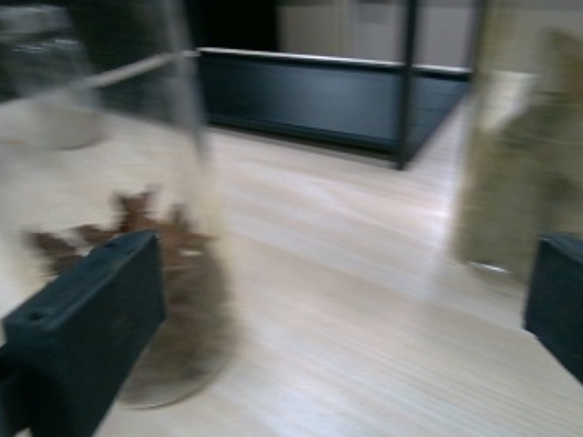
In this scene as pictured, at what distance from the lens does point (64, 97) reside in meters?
0.088

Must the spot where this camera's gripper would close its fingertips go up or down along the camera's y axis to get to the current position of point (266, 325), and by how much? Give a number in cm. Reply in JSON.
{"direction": "down", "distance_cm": 3.9}

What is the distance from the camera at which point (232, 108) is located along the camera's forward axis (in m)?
0.383

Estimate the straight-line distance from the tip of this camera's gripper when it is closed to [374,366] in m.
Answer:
0.064

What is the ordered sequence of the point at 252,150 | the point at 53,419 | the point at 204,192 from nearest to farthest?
the point at 53,419, the point at 204,192, the point at 252,150

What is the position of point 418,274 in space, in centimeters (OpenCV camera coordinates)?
(6.1, 2.7, 18.7)

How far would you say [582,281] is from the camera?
0.241 ft

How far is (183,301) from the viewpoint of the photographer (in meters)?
0.126

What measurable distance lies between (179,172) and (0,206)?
0.139 feet

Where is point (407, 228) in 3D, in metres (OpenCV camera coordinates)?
(0.064, 0.005, 0.218)

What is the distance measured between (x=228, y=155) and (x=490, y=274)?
8.25 inches

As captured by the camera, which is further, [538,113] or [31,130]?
[538,113]

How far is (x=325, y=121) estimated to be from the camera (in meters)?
0.339

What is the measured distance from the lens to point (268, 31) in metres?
1.374

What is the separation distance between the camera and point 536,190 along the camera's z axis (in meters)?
0.147

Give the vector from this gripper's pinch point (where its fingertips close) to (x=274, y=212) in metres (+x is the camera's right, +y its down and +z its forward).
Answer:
(-0.023, -0.010, 0.129)

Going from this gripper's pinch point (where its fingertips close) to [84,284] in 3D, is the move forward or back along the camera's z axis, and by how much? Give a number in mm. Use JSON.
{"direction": "back", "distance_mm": 46}

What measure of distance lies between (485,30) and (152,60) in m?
0.123

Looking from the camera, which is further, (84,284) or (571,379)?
(571,379)

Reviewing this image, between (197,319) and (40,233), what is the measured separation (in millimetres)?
55

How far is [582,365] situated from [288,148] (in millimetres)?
263

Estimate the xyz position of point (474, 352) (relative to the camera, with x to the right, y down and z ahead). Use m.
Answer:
(0.071, 0.052, 0.150)

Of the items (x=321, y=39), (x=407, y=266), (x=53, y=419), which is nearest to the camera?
(x=53, y=419)

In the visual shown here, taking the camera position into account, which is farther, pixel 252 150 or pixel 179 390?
pixel 252 150

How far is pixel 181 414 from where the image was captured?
139mm

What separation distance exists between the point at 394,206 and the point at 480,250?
69 mm

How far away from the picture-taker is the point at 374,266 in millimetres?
195
